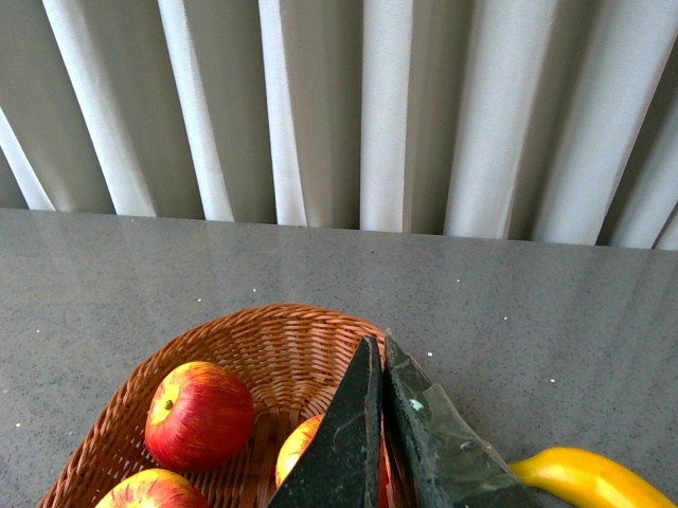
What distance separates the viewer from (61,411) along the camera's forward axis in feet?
1.244

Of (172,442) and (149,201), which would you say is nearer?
(172,442)

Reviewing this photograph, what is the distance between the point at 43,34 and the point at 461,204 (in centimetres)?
62.4

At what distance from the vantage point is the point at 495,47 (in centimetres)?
47.5

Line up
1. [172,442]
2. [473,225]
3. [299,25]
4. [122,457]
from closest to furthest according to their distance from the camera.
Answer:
[172,442] < [122,457] < [299,25] < [473,225]

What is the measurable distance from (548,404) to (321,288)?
276mm

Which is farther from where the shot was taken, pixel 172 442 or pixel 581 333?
pixel 581 333

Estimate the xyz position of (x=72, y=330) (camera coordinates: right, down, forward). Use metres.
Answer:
(-0.299, 0.079, 0.471)

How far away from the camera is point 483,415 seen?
0.371 m

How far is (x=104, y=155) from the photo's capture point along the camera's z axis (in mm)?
638

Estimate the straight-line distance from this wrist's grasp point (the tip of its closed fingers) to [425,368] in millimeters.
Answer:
335

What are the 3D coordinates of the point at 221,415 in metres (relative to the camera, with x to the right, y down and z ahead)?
(-0.077, 0.102, 0.277)

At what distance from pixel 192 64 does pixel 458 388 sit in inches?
19.15

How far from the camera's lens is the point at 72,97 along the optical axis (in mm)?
628

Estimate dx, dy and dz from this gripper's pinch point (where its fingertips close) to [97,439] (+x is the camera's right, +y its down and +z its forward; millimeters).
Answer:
(-168, 98, 176)

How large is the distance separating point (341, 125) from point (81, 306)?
40.4 centimetres

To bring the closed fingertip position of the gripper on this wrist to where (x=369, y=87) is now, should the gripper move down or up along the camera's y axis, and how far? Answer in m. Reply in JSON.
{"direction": "up", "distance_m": 0.236}

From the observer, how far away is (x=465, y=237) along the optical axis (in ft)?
2.092

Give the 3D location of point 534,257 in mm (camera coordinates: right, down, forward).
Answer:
(273, -4, 588)

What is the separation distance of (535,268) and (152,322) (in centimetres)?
48.8

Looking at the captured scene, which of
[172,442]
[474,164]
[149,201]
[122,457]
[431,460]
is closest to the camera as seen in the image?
[431,460]

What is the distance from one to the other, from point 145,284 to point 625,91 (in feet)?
2.046

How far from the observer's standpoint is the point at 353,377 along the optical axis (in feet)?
0.269

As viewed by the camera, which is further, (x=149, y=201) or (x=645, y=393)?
(x=149, y=201)

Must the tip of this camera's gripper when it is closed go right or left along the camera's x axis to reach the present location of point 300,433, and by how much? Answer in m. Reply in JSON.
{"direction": "left", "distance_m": 0.033}

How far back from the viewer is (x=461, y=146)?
568 millimetres

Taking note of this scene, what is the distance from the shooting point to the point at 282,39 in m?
0.484
